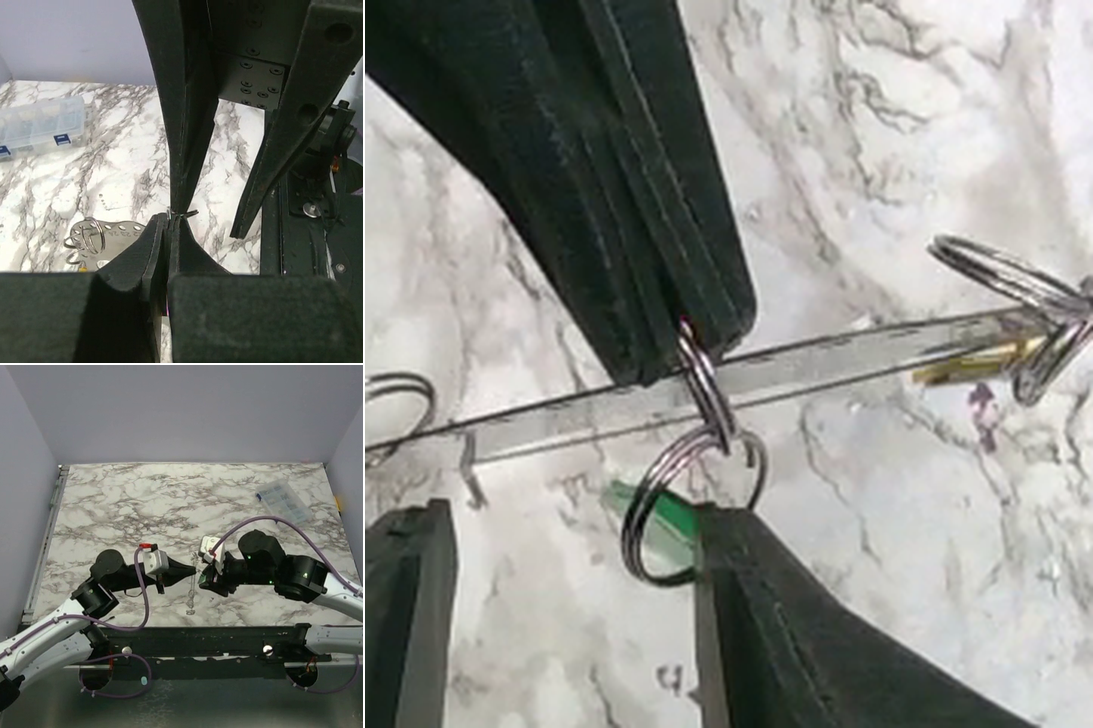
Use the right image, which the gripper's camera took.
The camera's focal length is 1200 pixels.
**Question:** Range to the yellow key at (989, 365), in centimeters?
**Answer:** 41.3 centimeters

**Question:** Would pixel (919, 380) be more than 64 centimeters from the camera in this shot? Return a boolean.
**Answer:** False

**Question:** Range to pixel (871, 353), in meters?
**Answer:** 0.409 meters

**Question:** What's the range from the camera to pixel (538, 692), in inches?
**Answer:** 14.7 inches

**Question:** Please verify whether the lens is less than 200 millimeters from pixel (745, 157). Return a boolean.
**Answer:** False

